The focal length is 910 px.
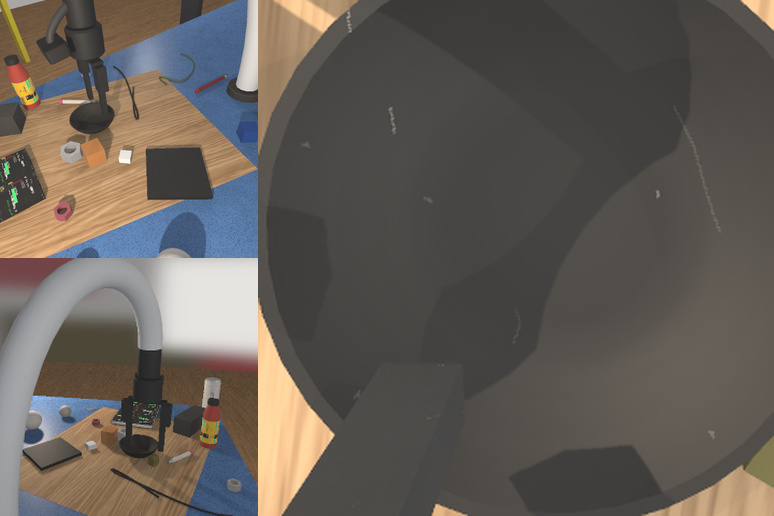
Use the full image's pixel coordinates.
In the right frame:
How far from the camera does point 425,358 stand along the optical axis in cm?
18.1

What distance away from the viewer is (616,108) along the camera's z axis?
0.172 m

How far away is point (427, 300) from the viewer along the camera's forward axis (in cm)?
18.3

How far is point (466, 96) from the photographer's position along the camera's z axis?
0.173 metres

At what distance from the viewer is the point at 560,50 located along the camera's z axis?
0.550ft

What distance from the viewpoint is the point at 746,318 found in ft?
0.555

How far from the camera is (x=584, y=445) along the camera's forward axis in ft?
0.575

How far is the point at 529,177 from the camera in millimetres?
177

